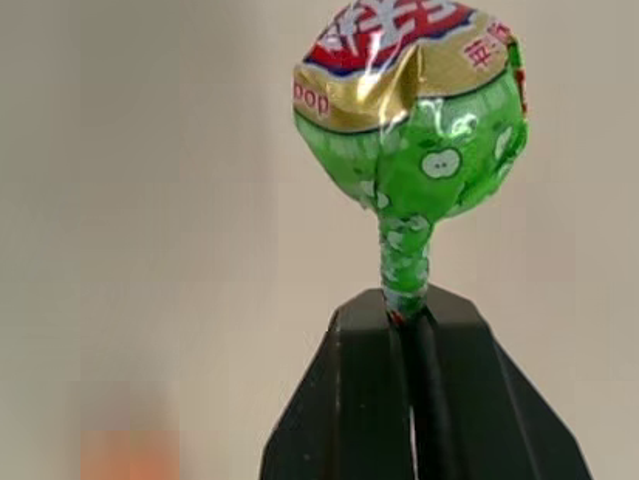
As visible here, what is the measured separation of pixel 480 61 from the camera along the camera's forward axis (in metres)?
0.073

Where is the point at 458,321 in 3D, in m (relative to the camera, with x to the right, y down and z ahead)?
(0.018, 0.011, 0.078)

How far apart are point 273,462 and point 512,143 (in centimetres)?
4.7

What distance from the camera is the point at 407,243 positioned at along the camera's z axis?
0.078 metres

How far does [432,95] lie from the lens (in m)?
0.071

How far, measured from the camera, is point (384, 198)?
2.94 inches

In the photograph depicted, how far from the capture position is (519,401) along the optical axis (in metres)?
0.067

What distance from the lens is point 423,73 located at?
0.235ft

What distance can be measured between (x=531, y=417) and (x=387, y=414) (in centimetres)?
1.6

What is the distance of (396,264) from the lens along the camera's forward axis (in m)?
0.080

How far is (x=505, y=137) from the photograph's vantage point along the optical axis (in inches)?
2.89

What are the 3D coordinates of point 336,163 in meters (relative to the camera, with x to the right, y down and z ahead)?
(0.002, -0.009, 0.076)

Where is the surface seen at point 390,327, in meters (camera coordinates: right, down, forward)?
(0.009, 0.011, 0.080)

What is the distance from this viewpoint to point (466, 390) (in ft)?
0.218
